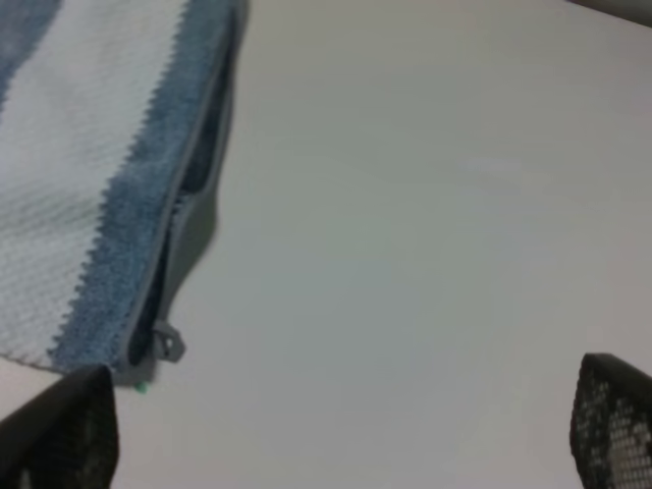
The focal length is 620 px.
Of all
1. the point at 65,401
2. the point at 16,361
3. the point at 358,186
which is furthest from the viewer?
the point at 358,186

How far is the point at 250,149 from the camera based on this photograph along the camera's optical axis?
0.45 m

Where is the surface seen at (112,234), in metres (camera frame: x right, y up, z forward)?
(-0.137, 0.007, 0.396)

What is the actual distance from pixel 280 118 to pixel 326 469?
0.24 meters

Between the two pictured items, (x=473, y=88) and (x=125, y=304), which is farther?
(x=473, y=88)

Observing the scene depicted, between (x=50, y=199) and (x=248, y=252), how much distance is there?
0.13m

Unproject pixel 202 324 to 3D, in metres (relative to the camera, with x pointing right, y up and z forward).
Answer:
(-0.082, -0.051, 0.402)

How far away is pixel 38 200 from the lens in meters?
0.39

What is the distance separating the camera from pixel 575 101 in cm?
49.9

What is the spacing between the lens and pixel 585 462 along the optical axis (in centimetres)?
10.7

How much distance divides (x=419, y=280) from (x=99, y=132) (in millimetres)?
237

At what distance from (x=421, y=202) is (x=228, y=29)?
19.2 centimetres

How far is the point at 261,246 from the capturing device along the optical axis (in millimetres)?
424

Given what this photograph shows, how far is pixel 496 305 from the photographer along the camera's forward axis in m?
0.44

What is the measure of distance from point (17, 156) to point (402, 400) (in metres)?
0.29

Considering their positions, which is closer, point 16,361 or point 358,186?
point 16,361

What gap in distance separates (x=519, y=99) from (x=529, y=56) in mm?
43

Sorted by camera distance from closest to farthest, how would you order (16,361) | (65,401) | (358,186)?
(65,401) → (16,361) → (358,186)

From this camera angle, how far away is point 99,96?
0.43 meters

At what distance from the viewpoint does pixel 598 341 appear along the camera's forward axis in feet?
1.44

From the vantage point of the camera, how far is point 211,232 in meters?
0.42

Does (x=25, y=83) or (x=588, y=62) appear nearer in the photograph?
(x=25, y=83)

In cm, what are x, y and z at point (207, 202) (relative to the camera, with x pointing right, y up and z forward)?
(-8.3, 3.0, 42.8)
